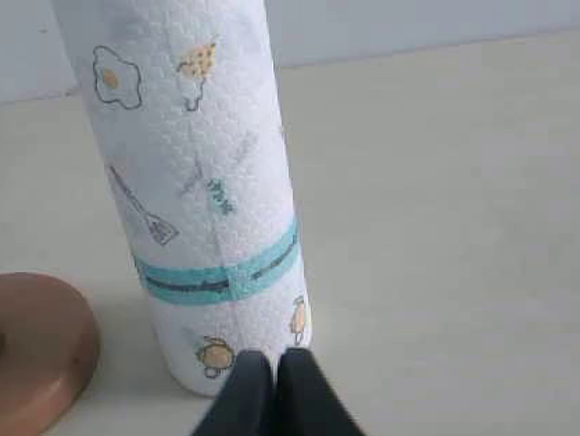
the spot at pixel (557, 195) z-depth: 0.45m.
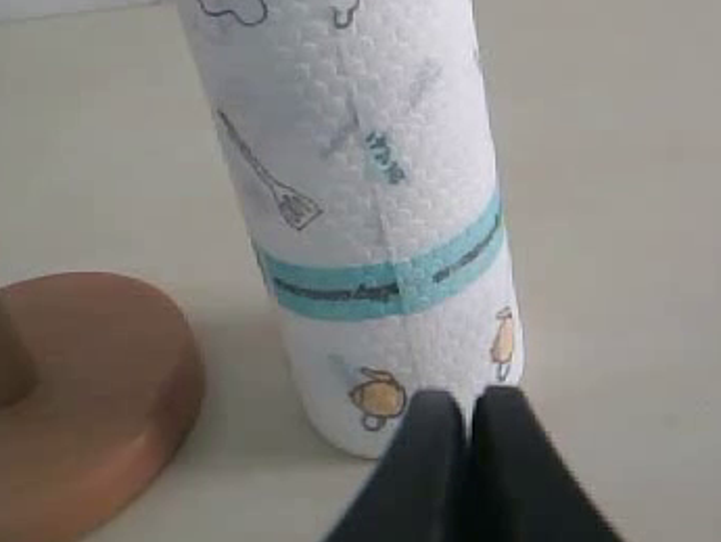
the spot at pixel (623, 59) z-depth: 0.53m.
